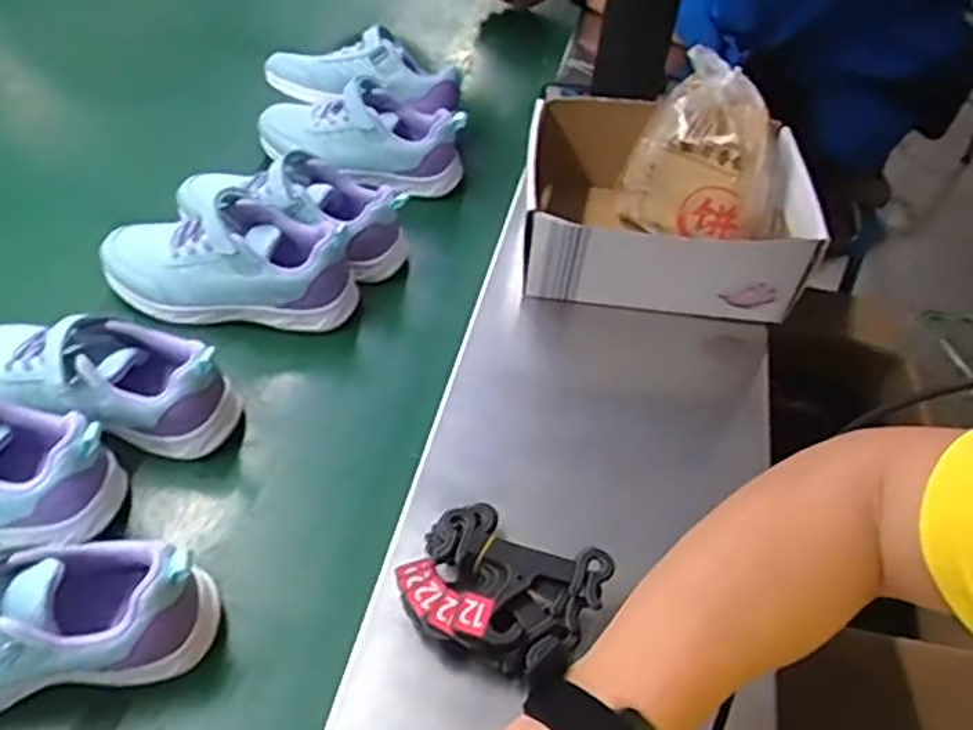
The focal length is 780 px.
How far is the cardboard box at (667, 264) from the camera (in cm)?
68.7
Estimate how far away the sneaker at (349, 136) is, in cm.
77.9
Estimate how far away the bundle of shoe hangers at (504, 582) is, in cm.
45.6
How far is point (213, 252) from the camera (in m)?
0.594
